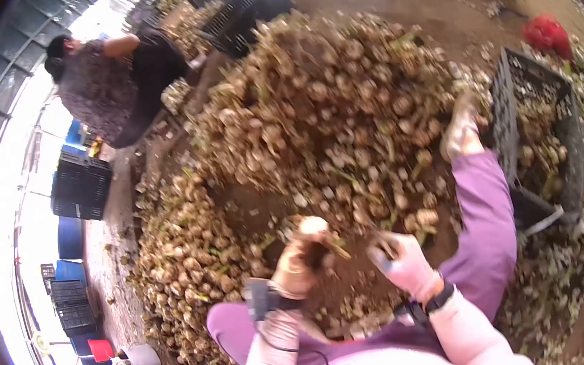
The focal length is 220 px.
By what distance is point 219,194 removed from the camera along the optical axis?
87.4 centimetres

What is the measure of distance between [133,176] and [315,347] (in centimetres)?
141.7

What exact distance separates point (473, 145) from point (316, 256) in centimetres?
48.1

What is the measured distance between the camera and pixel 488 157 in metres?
0.37

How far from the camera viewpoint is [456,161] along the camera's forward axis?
447 mm

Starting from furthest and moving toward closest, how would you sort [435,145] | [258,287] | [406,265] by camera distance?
[435,145]
[258,287]
[406,265]

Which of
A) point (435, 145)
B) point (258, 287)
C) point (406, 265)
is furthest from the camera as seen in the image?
point (435, 145)

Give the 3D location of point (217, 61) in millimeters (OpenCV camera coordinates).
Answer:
(-423, -676, 1061)

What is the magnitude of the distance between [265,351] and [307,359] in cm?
11.4

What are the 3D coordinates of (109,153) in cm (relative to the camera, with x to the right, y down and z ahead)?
(-144.8, -23.0, 129.1)

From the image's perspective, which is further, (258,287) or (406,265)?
(258,287)

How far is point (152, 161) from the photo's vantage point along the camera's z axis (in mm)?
1135

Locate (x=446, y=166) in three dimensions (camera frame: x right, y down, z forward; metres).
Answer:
(0.456, -0.050, 0.540)

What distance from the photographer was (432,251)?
0.52m

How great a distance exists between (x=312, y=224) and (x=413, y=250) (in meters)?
0.16

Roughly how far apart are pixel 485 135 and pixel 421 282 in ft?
1.95

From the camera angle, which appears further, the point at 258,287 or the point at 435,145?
the point at 435,145

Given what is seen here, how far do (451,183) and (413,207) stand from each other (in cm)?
14.1

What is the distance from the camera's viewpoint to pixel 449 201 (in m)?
0.51

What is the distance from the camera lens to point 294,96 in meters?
0.58

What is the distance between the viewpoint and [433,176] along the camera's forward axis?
0.56 m

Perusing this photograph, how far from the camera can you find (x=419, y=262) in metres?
0.27
